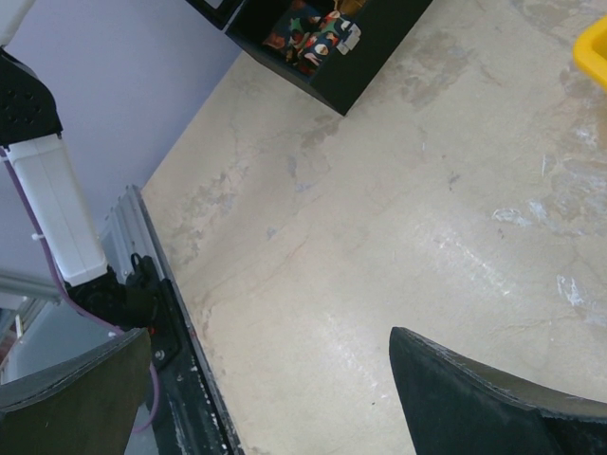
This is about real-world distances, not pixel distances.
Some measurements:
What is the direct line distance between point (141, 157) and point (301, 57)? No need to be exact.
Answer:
It comes to 42 cm.
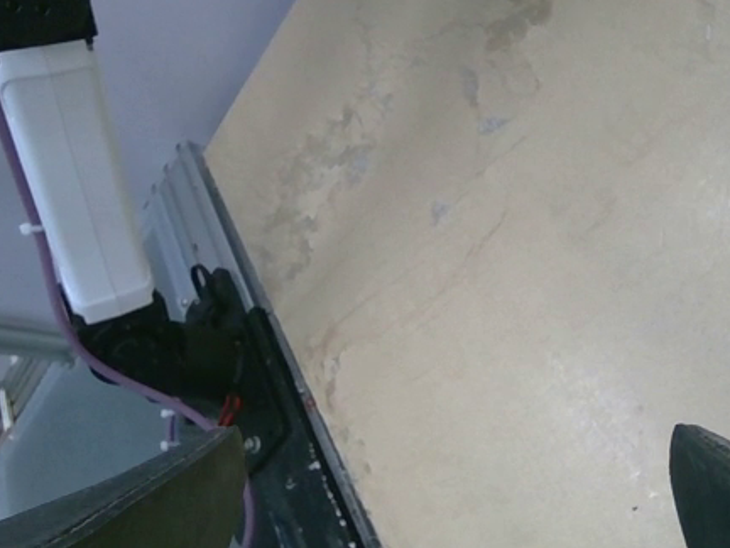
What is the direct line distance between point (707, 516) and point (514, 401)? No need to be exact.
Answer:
It comes to 33 cm.
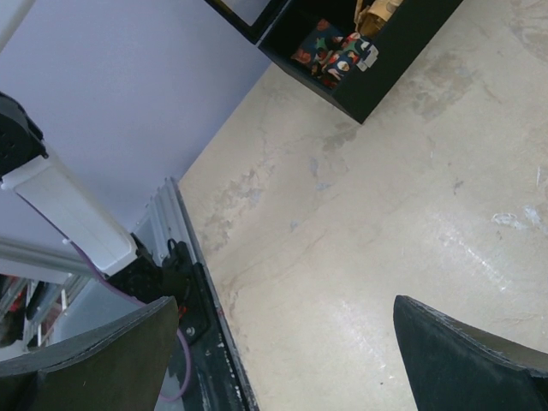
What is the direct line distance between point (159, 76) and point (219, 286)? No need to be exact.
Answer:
It comes to 40 cm.
